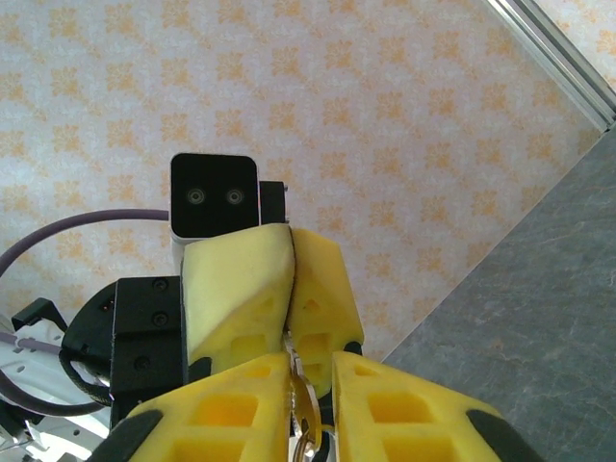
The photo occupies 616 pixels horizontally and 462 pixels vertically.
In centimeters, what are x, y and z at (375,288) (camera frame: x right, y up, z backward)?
(11.7, -11.1, -69.2)

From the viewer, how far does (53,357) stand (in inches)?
12.65

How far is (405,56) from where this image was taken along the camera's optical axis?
25.46 inches

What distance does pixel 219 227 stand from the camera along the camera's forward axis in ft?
0.584

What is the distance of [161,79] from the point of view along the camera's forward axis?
635mm

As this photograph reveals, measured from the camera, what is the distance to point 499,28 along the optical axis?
2.123 feet

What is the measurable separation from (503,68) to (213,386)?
751mm

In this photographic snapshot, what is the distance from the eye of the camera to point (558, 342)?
38.0 centimetres

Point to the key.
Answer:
(297, 399)

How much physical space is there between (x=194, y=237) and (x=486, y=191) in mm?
632

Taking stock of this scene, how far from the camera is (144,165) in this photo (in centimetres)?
65.0

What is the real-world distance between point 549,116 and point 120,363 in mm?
767

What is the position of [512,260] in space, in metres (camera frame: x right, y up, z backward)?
(0.291, -0.047, -0.543)

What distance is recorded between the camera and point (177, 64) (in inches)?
24.95

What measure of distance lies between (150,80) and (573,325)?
0.693 metres

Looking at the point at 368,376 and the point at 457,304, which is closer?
the point at 368,376

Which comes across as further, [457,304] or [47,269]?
[47,269]

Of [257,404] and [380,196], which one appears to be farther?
[380,196]
